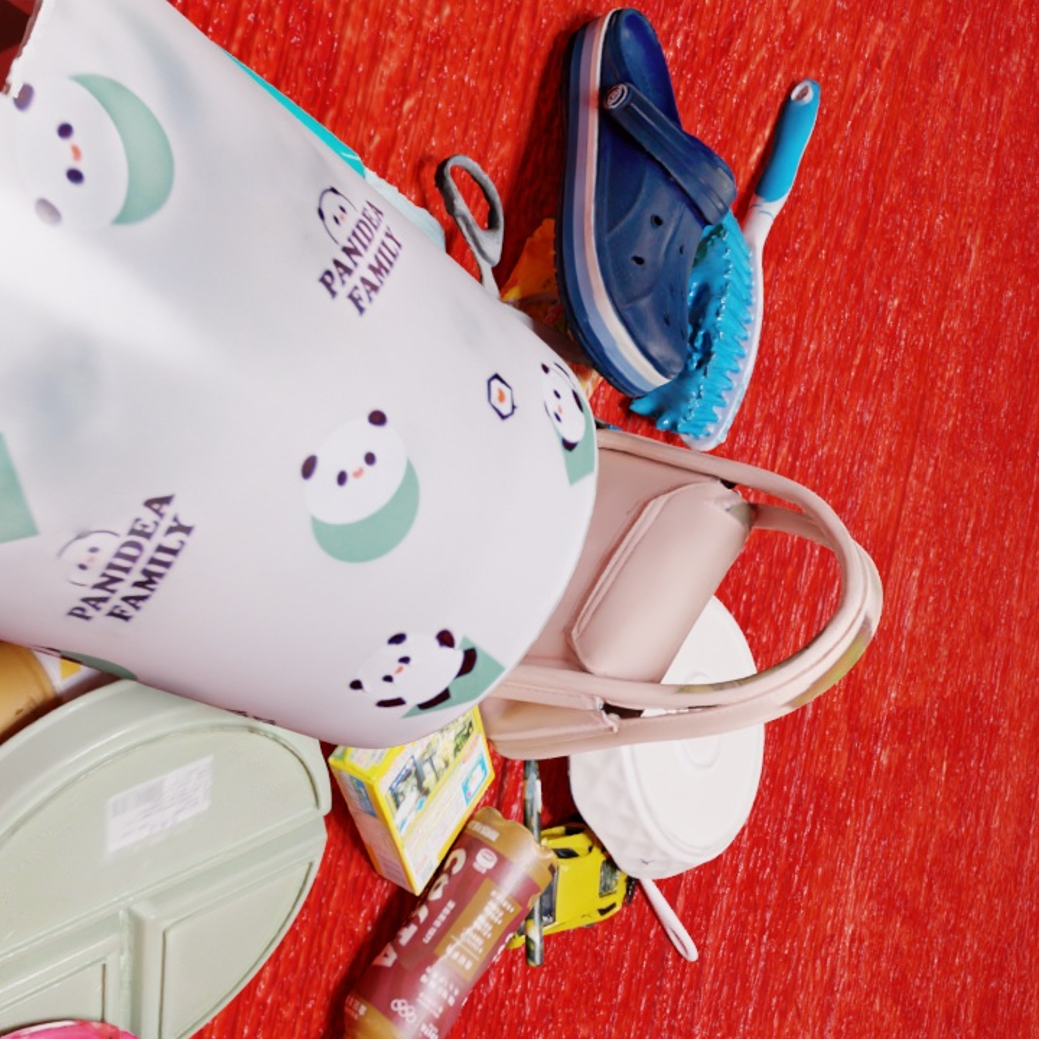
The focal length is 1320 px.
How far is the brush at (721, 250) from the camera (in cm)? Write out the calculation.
Edges: (817, 82), (662, 431)
Actual span across the line of sight: about 26.3 cm
Span in pixels = sqrt((817 - 662)^2 + (431 - 82)^2) = 382 px
Depth = focal length * actual span / span in pixels = 1320 * 26.3 / 382 = 90.9 cm
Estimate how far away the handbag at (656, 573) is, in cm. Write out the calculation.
Edges: (487, 733), (877, 571)
Actual span across the line of sight: about 23.0 cm
Span in pixels = sqrt((877 - 487)^2 + (733 - 571)^2) = 422 px
Depth = focal length * actual span / span in pixels = 1320 * 23.0 / 422 = 71.9 cm
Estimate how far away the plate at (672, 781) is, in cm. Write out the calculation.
Edges: (749, 647), (588, 826)
Actual span across the line of sight: about 16.0 cm
Span in pixels = sqrt((749 - 588)^2 + (826 - 647)^2) = 241 px
Depth = focal length * actual span / span in pixels = 1320 * 16.0 / 241 = 87.6 cm
